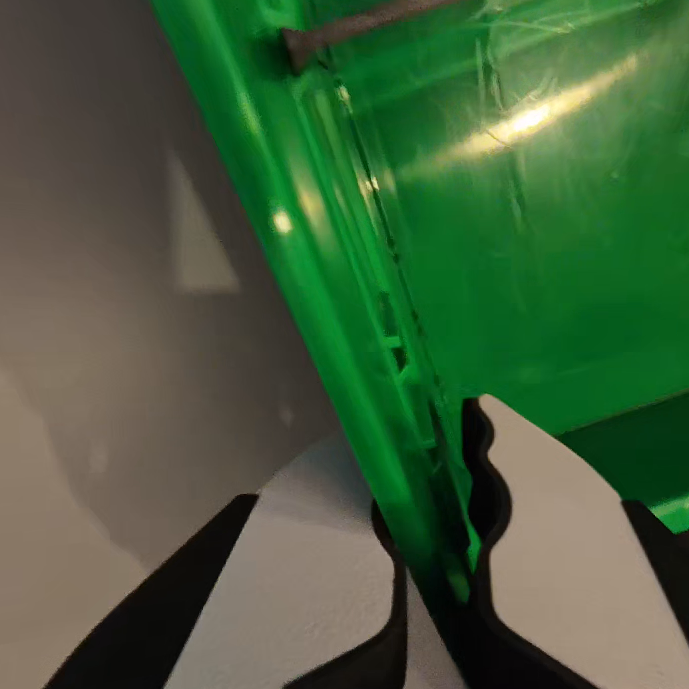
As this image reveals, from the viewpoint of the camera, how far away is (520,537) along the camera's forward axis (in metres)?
0.078

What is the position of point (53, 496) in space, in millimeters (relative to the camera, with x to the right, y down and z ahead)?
(-95, 55, 200)

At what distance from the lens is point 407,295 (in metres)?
0.170

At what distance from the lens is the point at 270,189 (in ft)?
0.240

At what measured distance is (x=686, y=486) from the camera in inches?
5.99

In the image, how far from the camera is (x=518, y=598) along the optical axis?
67 mm

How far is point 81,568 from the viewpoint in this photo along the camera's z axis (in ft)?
0.695

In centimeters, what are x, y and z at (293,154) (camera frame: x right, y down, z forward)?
(-0.5, -2.5, 8.4)

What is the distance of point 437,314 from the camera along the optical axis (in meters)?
0.173

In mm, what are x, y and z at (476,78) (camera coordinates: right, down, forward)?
(38, -68, 152)

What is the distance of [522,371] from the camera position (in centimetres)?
17.9

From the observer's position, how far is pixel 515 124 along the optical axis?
0.155m
